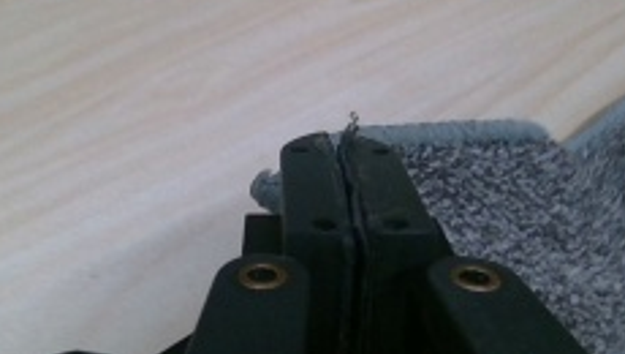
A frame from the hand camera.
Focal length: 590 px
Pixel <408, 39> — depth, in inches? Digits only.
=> 8.8
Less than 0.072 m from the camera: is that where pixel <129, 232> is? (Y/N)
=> N
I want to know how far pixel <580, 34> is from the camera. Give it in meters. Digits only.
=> 0.233
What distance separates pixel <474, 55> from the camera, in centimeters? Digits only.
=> 22.3
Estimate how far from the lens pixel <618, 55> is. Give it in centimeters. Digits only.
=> 22.9
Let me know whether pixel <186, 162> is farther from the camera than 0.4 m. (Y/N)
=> N
